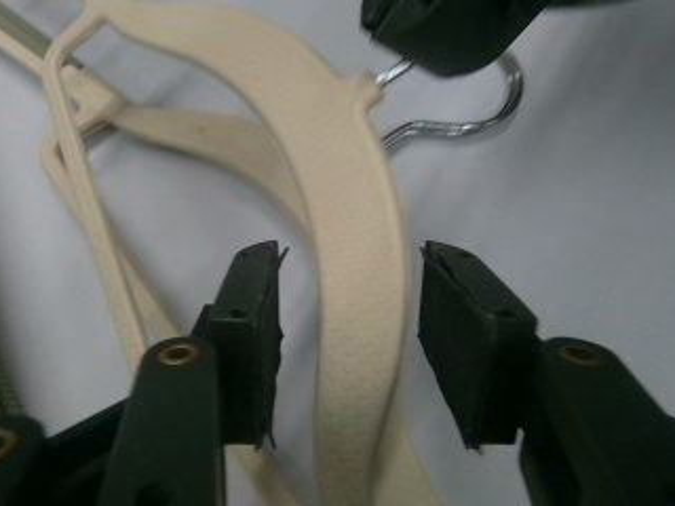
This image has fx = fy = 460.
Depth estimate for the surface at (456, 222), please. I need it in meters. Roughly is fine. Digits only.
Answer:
0.14
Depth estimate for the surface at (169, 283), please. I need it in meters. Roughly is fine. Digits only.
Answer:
0.13
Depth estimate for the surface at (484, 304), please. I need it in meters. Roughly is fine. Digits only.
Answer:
0.07
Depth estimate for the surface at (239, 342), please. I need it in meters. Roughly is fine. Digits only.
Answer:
0.07
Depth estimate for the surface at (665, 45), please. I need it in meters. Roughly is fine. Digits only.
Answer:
0.17
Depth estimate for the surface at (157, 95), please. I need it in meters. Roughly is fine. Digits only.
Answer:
0.16
